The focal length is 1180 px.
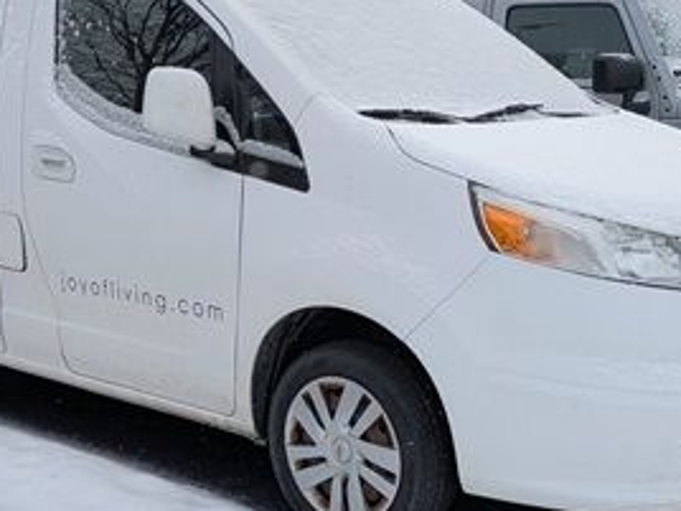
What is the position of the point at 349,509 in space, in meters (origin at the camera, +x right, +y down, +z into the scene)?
(0.03, 0.82, 3.80)

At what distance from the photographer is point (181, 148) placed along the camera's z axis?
13.6ft

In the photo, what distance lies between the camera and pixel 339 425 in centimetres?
379

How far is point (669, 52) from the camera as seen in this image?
7.00m

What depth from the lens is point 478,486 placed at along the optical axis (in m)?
3.54

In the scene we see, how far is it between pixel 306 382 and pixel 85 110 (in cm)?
144

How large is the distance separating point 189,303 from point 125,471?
816 mm

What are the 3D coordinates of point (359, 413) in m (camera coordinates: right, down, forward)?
(0.06, 0.50, 3.76)

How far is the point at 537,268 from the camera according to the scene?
11.3 ft

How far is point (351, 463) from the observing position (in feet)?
12.4

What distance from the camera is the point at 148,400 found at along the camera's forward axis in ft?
14.4

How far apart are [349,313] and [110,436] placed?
1738 mm

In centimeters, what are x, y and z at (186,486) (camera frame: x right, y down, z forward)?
(-58, 87, 444)

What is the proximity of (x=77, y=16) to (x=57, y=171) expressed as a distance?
62 cm

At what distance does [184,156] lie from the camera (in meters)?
4.14

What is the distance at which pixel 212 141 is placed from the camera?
13.1 ft

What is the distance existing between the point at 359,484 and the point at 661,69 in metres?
4.00
